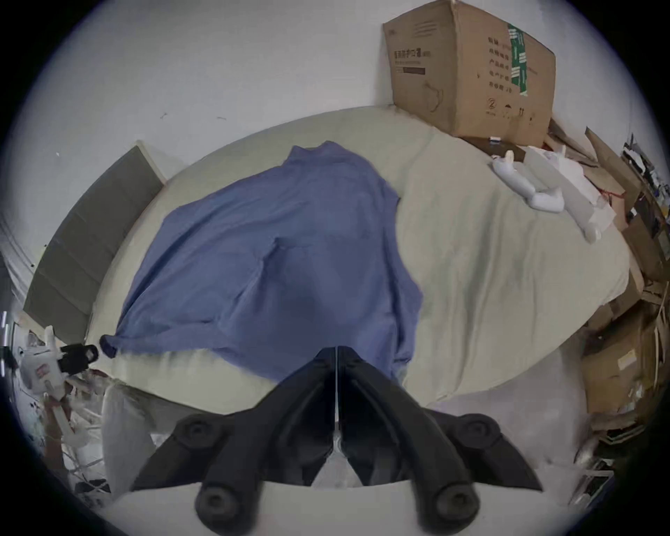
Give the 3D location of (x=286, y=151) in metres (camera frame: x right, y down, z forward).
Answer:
(-0.151, -0.361, 0.535)

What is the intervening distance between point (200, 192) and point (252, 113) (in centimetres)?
62.3

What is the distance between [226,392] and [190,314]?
0.141 m

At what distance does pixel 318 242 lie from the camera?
0.289 meters

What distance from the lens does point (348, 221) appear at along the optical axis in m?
0.302

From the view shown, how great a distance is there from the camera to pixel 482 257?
223mm

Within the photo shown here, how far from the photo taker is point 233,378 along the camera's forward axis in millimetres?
203

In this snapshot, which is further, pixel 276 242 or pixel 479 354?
pixel 276 242

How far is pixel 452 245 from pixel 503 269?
3.26 inches

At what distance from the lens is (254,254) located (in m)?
0.301

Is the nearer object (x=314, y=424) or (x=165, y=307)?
(x=314, y=424)

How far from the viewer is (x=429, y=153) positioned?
400mm

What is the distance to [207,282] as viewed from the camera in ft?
0.929

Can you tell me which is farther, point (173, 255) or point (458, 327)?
point (173, 255)

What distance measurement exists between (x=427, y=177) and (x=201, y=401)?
1.756ft

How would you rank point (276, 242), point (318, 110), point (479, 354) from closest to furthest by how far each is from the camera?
point (479, 354)
point (276, 242)
point (318, 110)

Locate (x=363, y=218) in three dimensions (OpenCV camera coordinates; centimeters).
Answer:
(4.4, -7.7, 29.9)

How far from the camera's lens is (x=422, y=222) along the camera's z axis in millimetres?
276

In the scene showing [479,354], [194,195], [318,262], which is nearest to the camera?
[479,354]

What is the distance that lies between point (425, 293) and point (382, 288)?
52mm

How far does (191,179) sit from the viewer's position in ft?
2.222

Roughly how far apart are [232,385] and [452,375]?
0.251 m

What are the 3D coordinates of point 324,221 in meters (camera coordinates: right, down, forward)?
(-0.017, -0.075, 0.309)
